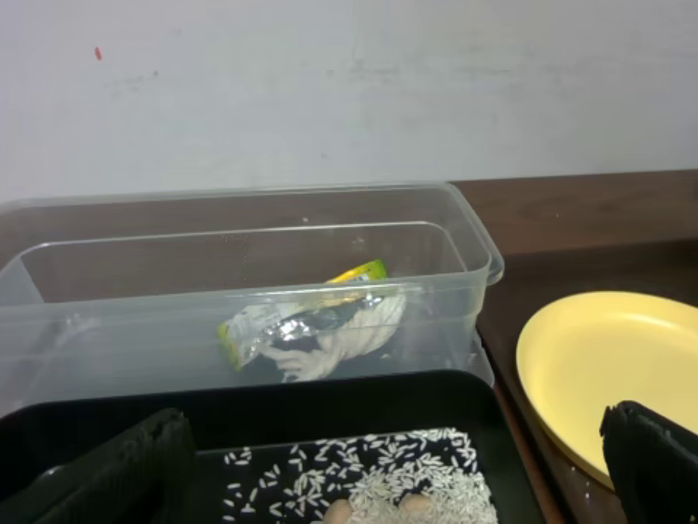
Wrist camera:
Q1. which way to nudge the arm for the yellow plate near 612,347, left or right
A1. Confirmed: right.

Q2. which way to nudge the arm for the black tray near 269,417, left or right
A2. Confirmed: left.

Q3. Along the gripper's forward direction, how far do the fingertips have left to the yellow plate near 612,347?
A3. 21.4 centimeters.

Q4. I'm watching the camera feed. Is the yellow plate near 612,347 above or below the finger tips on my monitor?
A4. The yellow plate near 612,347 appears above the finger tips in the photo.

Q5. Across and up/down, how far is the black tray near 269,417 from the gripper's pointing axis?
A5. The sideways and vertical offset from the gripper's axis to the black tray near 269,417 is 7.0 centimeters to the left and 12.2 centimeters down.

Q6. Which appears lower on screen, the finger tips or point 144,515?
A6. Point 144,515 is lower in the image.

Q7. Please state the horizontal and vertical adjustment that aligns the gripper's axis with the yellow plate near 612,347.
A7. The gripper should go 16.1 centimeters to the right and 13.6 centimeters down.

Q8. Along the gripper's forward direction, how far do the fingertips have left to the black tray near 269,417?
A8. About 12.9 centimeters, forward only.

